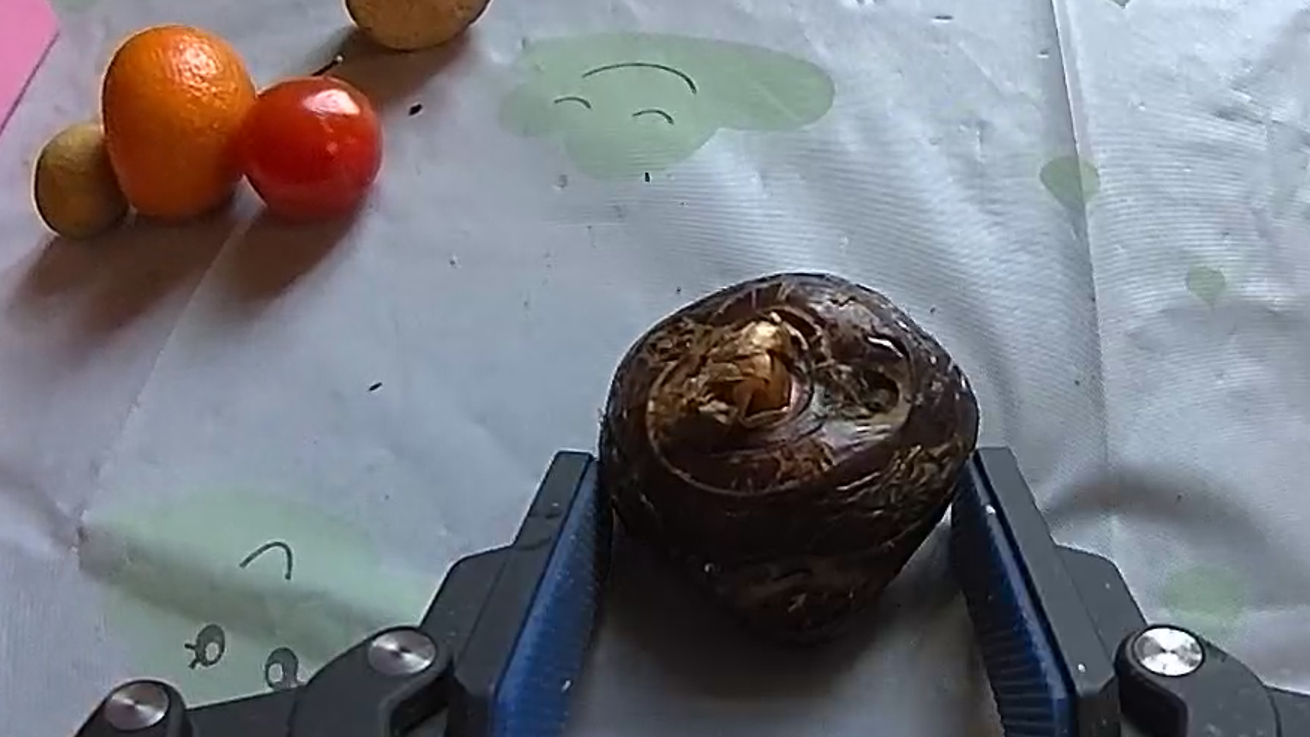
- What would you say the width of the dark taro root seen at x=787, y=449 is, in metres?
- ~0.044 metres
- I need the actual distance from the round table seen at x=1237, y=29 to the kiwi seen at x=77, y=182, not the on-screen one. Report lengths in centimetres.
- ~26.1 centimetres
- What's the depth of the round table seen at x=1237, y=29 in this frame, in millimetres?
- ~186 millimetres
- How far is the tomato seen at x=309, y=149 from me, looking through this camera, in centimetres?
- ~15.7 centimetres
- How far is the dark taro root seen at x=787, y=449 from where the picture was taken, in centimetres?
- ~10.4 centimetres
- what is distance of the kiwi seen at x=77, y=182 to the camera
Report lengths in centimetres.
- ~15.9 centimetres
